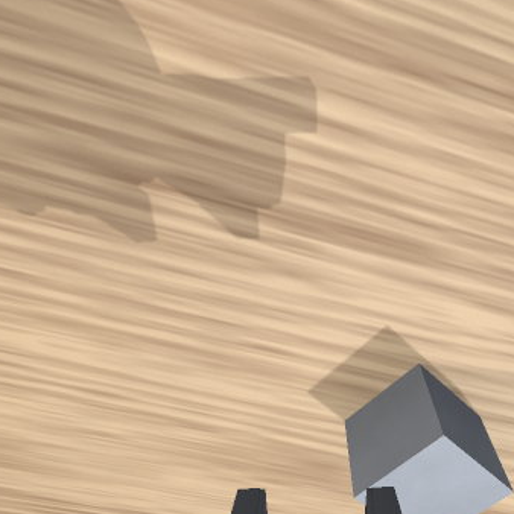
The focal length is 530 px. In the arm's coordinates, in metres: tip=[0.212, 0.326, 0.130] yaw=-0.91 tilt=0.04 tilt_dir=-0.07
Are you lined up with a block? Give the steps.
Block: at (425, 455)
Spot straight below the gripper: (308, 324)
Gap right in the image ~ 0.040 m
Gap up in the image ~ -0.028 m
Image right, in the arm's axes = (cos(yaw), sin(yaw)) = (cos(-0.91), sin(-0.91)) = (0.614, -0.790)
Image up, in the arm's axes = (-sin(yaw), cos(yaw)) = (0.790, 0.614)
Move = gap right * image right + gap up * image up = 0.040 * (0.614, -0.790) + (-0.028) * (0.790, 0.614) = (0.002, -0.049) m
Goal = tip + move = (0.212, 0.326) + (0.002, -0.049) = (0.214, 0.277) m
Length of the move = sqrt(0.002**2 + (-0.049)**2) = 0.049 m
Lined up (within 0.02 m)? 0.049 >= 0.02, so no
